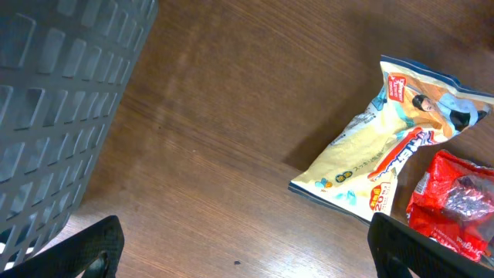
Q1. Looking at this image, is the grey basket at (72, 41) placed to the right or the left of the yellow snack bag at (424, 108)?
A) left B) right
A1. A) left

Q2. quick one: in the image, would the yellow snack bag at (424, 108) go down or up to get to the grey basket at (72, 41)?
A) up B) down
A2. A) up

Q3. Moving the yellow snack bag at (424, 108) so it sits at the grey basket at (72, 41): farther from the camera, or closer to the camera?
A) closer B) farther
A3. A) closer

